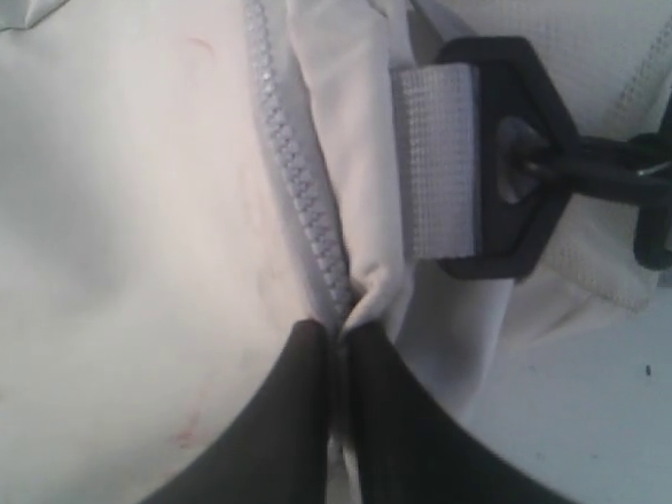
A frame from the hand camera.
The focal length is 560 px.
Measured from the camera, the farther of the spot at pixel (434, 433) and the spot at pixel (564, 357) is the spot at pixel (564, 357).
From the viewpoint of this photo, the spot at pixel (638, 460) is 0.218 m away.
Going straight from the spot at pixel (500, 402) to the spot at pixel (638, 460) covers 0.051 m.
